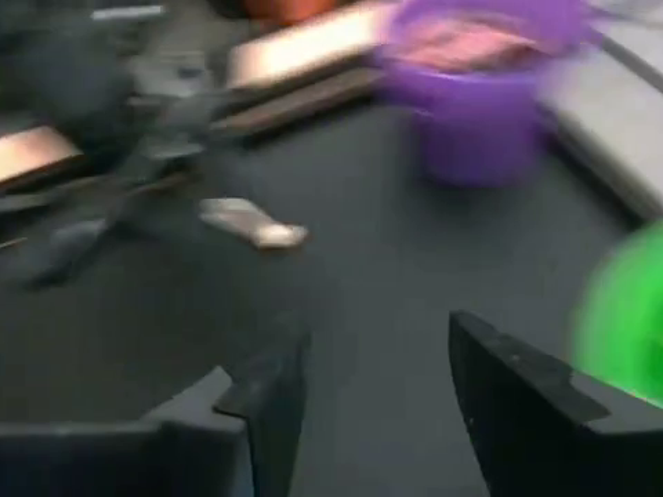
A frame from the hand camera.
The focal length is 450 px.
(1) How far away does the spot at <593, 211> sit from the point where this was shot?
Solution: 0.340 metres
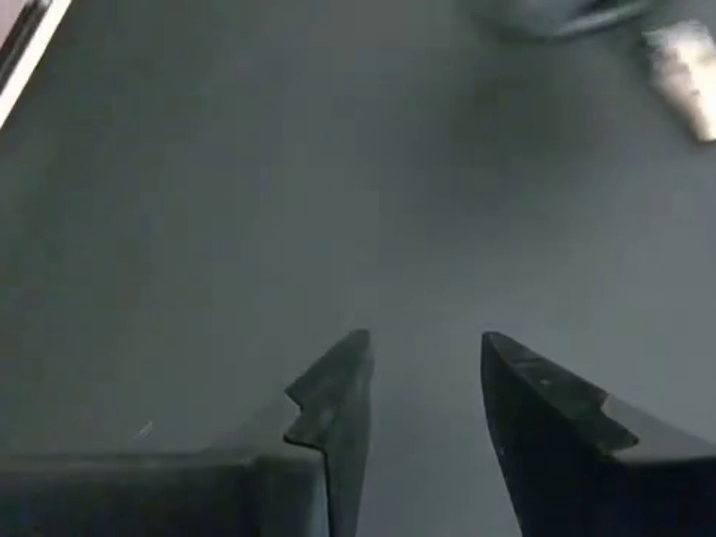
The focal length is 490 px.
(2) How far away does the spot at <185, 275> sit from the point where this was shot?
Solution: 0.293 metres
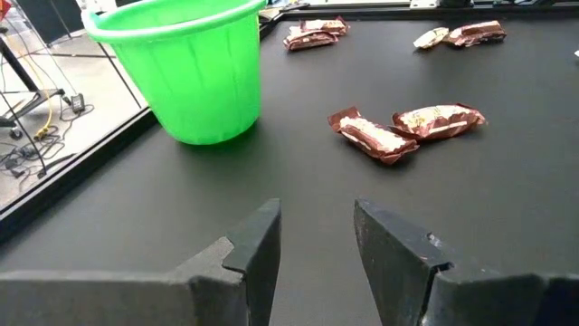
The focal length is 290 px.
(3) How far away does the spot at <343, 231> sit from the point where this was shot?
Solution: 0.225 metres
